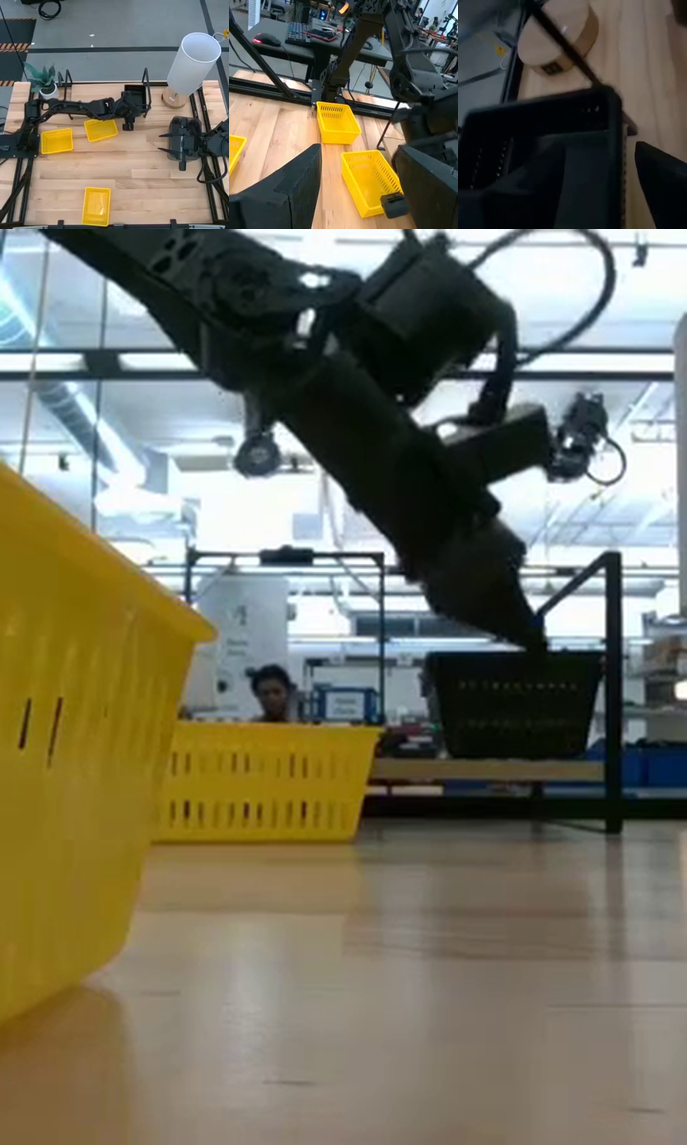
Input: Range to the surface at [483, 53] (centimeters)?
Output: approximately 250.2 cm
Input: the depth at the surface at [666, 156] (centimeters)?
Output: approximately 8.4 cm
Input: For the surface at [664, 184] and the surface at [603, 27], whose distance to the camera is larger?
Output: the surface at [603, 27]
Input: what is distance of the surface at [562, 69] to the camera
Use centimeters.
Output: approximately 34.5 cm
